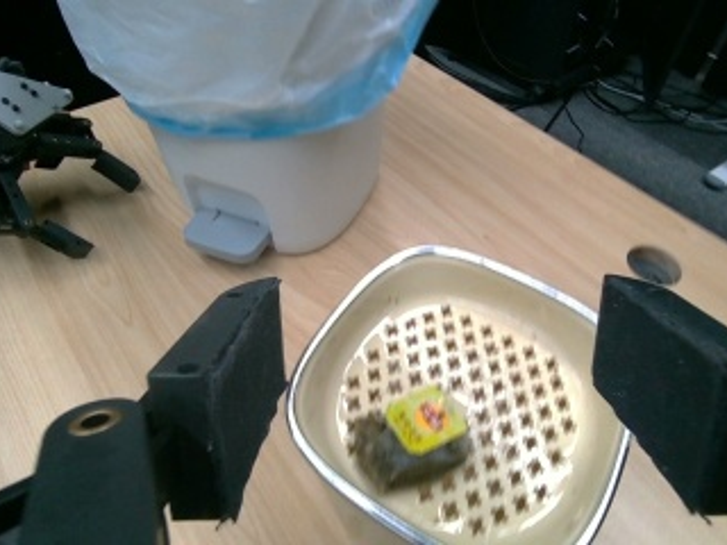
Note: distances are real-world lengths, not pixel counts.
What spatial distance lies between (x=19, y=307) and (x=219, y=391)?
418 millimetres

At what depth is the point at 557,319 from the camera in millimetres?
253

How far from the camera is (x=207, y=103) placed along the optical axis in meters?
0.312

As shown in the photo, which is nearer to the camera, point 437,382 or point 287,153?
point 437,382

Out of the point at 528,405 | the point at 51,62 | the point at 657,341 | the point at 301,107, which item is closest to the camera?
the point at 657,341

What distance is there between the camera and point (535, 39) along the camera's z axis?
166.9 cm

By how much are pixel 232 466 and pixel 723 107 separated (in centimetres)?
231.2

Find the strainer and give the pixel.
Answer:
(587, 325)

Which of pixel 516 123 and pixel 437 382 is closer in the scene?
pixel 437 382

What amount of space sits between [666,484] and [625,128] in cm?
173.0

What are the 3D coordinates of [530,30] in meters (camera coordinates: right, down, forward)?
(0.577, -0.835, 1.659)

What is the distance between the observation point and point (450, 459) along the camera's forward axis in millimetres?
217

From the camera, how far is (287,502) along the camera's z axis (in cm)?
31.0

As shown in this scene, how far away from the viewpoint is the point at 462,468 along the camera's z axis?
221 mm

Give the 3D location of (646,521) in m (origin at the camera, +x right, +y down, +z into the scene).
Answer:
(0.179, 0.158, 0.300)

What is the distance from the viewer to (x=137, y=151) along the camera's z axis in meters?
0.534

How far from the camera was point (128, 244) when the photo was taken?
1.473ft

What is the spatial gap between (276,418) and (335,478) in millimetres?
154
